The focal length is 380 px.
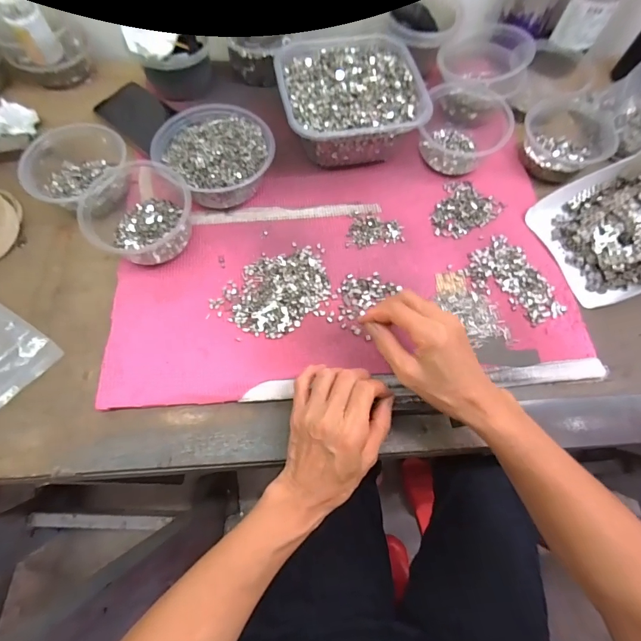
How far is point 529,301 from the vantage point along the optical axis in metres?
0.44

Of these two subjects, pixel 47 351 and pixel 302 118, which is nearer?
pixel 47 351

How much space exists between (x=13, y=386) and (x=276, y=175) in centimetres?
37.3

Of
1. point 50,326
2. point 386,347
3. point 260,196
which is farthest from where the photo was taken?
point 260,196

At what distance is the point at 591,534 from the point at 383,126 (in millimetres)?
441

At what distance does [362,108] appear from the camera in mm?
457

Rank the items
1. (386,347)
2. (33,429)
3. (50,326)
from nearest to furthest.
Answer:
(386,347), (33,429), (50,326)

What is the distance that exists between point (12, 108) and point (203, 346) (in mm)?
432

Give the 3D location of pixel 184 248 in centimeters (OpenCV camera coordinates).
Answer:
(-15.8, -8.4, 44.9)

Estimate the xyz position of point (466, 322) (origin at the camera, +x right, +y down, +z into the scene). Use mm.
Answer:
(163, 2, 429)

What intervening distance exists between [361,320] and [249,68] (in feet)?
1.39

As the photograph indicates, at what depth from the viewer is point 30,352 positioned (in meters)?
0.41

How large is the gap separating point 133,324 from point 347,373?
0.783ft

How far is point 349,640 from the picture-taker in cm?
45.5

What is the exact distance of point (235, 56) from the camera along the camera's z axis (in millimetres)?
544

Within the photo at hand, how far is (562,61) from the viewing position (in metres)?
0.59

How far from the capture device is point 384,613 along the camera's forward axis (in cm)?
50.3

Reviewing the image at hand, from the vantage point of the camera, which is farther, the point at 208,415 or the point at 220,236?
the point at 220,236

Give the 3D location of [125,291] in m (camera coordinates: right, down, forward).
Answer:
(-0.217, -0.033, 0.427)

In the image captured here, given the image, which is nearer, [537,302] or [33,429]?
[33,429]

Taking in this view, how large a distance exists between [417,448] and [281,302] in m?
0.21

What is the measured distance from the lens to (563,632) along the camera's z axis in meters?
0.68

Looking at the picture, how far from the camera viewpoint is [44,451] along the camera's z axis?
0.37 metres
